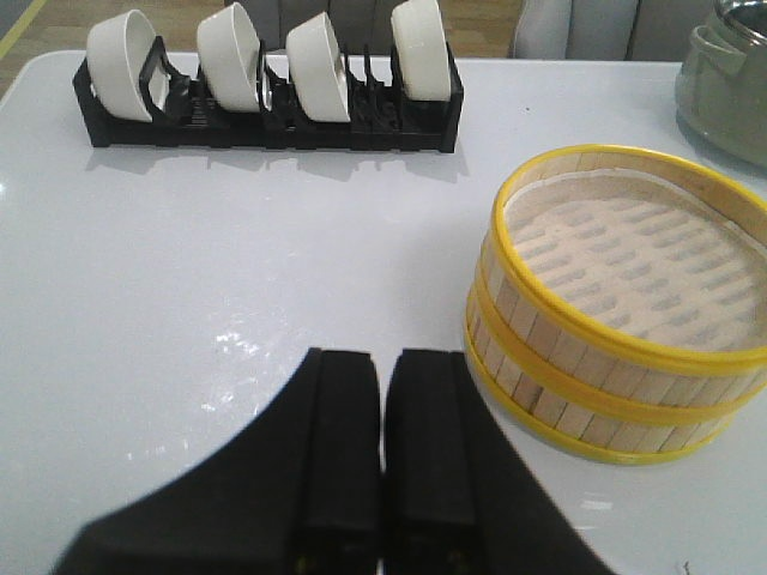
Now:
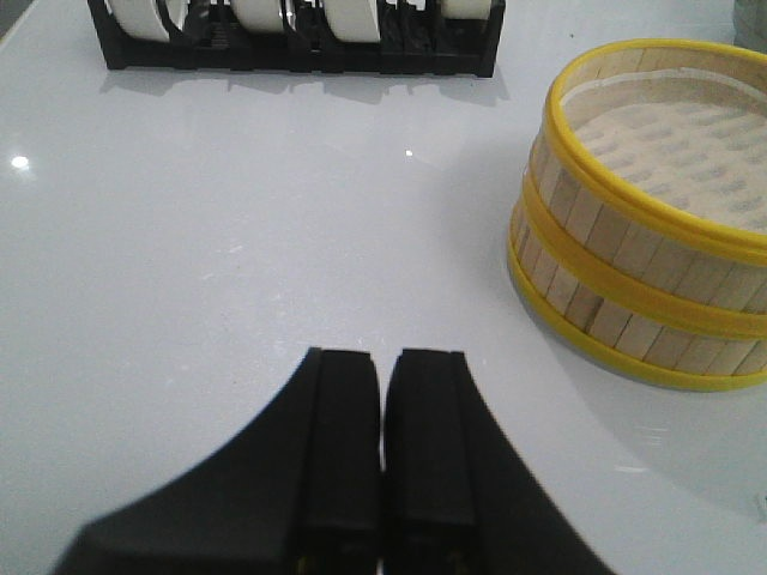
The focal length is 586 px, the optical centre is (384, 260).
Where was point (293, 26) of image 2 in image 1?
[268, 106]
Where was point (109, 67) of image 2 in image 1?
[94, 145]
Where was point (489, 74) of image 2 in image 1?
[451, 150]
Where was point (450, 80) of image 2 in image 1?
[414, 156]
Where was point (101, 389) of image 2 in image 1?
[92, 478]
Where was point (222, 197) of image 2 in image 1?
[202, 279]
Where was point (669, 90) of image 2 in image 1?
[605, 187]
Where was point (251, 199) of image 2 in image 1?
[229, 281]
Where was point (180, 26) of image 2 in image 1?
[161, 107]
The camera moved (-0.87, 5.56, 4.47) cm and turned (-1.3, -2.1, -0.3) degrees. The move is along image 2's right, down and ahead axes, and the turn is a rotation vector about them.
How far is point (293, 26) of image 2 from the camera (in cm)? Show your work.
In image 1: (268, 106)
Lens distortion: small
Without the rotation = (268, 106) rotated by (1.3, 2.1, 0.3) degrees = (290, 92)
Disparity in y = 92 − 26 = 66 px
Pixels from centre = 92 − 260 = -168 px
Depth = (focal length × move down − pixels from centre × move ahead) ÷ disparity = (586 × 5.56 − (-168) × 4.47) ÷ 66 = (3258.16 − (-750.96)) ÷ 66 = 4009.12 ÷ 66 = 60.7 cm
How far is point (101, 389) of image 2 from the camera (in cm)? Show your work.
In image 1: (92, 478)
Lens distortion: small
Without the rotation = (92, 478) rotated by (1.3, 2.1, 0.3) degrees = (119, 458)
Disparity in y = 458 − 389 = 69 px
Pixels from centre = 458 − 260 = 198 px
Depth = (focal length × move down − pixels from centre × move ahead) ÷ disparity = (586 × 5.56 − 198 × 4.47) ÷ 69 = (3258.16 − 885.06) ÷ 69 = 2373.1 ÷ 69 = 34.4 cm
